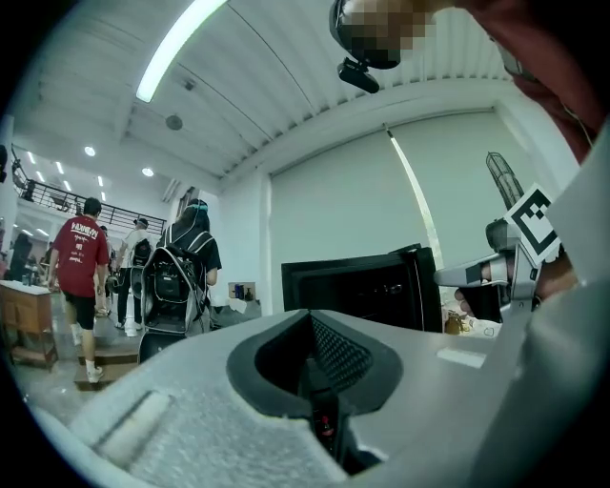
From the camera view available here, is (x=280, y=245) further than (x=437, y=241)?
Yes

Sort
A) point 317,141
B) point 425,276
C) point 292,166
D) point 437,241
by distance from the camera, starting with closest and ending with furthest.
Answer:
point 425,276 → point 437,241 → point 317,141 → point 292,166

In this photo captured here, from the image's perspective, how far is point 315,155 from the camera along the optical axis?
181.0 centimetres

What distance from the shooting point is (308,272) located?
1.024 ft

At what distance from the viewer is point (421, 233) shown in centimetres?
109.4

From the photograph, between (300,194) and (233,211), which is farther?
(233,211)

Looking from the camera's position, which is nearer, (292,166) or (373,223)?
(373,223)

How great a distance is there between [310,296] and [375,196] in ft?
4.492

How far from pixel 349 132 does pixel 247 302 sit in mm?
2323

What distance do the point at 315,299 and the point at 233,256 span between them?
1.961 metres

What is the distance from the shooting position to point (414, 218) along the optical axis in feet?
3.751

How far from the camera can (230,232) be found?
2084 mm

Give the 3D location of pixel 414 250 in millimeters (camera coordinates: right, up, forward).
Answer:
(301, -29, 351)

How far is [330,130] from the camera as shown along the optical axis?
1523 mm

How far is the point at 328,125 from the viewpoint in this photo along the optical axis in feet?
4.812

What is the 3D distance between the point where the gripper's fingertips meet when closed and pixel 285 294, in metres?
0.201

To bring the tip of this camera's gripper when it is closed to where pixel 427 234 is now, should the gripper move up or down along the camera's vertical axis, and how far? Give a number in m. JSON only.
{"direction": "up", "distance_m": 0.099}

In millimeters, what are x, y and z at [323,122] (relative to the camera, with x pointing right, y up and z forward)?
(200, 1450, 1474)

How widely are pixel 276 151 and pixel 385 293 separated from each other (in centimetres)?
209.1

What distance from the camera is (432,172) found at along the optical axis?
1.084 m

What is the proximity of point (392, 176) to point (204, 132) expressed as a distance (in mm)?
2437

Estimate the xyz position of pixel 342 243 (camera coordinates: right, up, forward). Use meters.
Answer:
(0.359, -0.035, 1.434)

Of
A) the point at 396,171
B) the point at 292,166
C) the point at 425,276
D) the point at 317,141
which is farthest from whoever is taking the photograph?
the point at 292,166

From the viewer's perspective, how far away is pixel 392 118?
4.205ft

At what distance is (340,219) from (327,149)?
103.5 centimetres

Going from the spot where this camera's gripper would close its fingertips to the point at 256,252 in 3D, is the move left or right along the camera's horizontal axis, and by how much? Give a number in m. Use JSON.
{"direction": "left", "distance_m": 0.630}

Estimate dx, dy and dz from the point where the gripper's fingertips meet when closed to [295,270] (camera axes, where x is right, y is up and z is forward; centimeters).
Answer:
(-3.3, -1.3, 19.9)
